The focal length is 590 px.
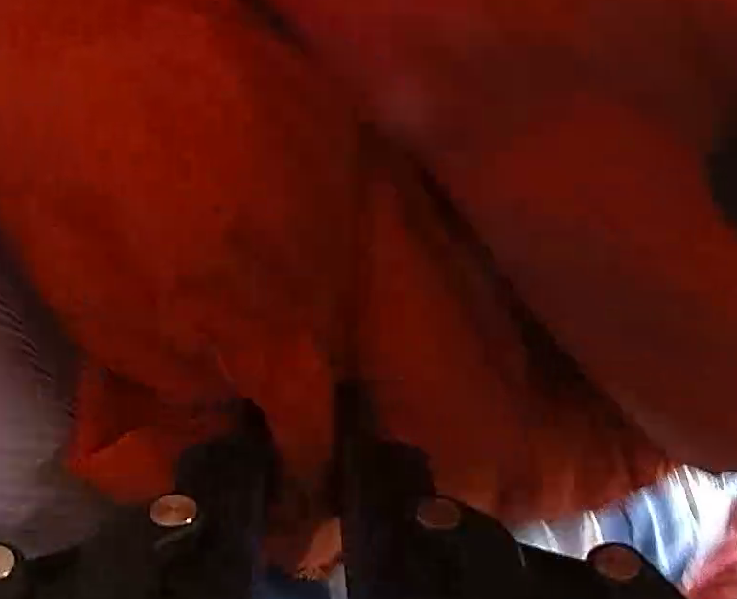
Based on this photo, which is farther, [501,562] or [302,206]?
[302,206]

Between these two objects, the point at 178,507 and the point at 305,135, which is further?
the point at 305,135

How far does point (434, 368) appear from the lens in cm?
11.5

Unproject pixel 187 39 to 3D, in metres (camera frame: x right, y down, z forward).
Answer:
(-0.036, -0.053, 0.108)

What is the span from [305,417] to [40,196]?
0.07 metres

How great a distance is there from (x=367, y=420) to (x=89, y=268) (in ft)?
0.21

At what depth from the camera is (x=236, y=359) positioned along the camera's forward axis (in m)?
0.11

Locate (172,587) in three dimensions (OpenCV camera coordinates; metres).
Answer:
(-0.024, 0.038, 0.068)

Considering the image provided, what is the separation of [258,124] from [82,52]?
0.150 feet

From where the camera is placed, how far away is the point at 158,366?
116 millimetres

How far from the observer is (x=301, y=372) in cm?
10.7

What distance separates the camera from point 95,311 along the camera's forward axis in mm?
114

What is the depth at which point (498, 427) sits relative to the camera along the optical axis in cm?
12.0

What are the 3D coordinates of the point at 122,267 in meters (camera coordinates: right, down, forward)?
(-0.049, -0.006, 0.111)

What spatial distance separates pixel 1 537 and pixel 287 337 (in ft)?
0.25

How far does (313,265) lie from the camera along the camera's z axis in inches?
4.38

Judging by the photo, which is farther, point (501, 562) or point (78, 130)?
point (78, 130)

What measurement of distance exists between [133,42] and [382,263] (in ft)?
0.23

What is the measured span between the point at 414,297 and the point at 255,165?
0.04 meters

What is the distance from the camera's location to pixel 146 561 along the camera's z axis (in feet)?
0.23

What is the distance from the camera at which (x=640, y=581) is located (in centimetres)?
7.0
